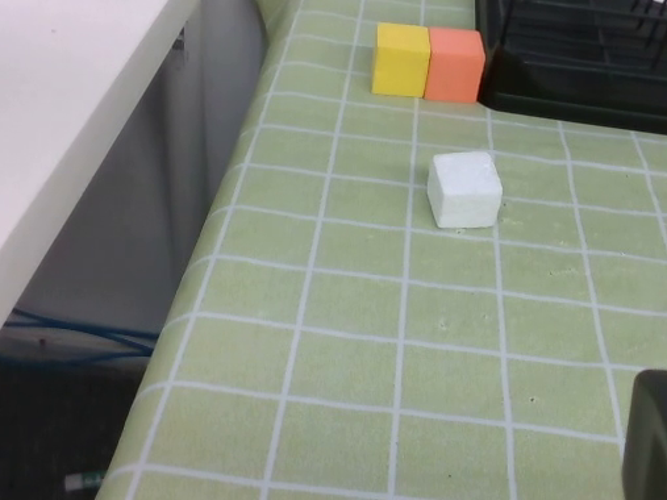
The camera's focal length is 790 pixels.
1. Could a parallel gripper set to 2 centimetres close around the white block?
No
2. Roughly how far is the white block at x=462, y=188 from the rack at x=588, y=50 in the actual scene (centimeters)? Say it as you would aloud.
Twenty-one centimetres
